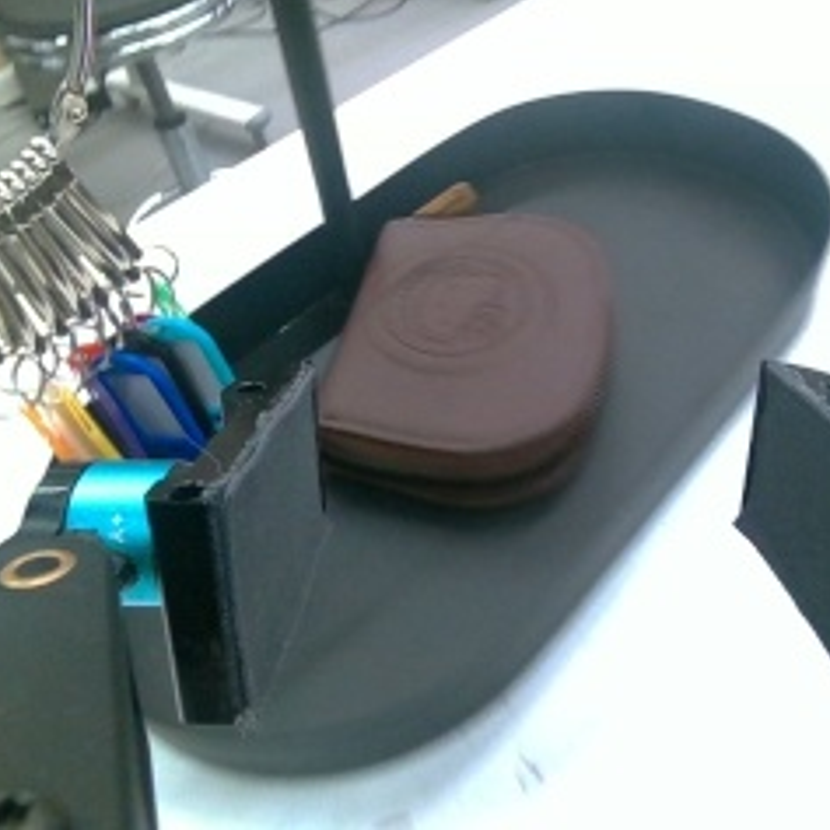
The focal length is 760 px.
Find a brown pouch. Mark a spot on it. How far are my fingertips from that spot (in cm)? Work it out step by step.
Where the fingertips would meet: at (534, 460), depth ≈ 11.4 cm
Brown pouch: at (464, 358), depth ≈ 22.8 cm
Ahead = object depth − fingertip depth = 22.8 − 11.4 = 11.4 cm
Right of the fingertips ≈ -1.1 cm
Down from the fingertips ≈ -2.3 cm
Distance = √(ahead² + right² + down²) = √(11.4² + (-1.1)² + (-2.3)²) = 11.7 cm
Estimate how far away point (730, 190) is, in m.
0.309
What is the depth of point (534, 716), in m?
0.186
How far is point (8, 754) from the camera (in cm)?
4.9
